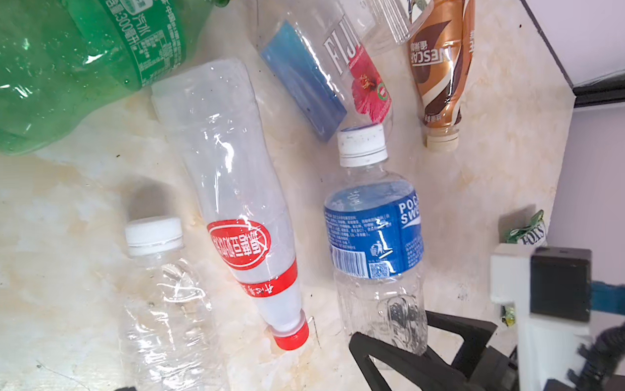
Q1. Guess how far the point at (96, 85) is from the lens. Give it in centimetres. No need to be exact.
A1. 15cm.

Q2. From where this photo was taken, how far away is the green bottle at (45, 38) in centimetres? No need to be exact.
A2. 14cm.

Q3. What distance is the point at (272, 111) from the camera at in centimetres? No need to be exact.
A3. 27cm.

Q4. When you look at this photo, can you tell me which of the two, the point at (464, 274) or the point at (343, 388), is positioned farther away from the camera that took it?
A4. The point at (464, 274).

